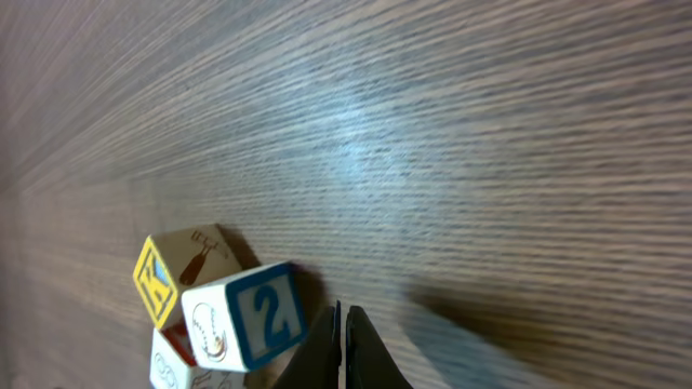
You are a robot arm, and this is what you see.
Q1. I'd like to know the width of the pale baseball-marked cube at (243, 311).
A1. Around 0.040 m.

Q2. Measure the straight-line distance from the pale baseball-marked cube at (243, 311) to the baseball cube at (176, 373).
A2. Around 0.051 m.

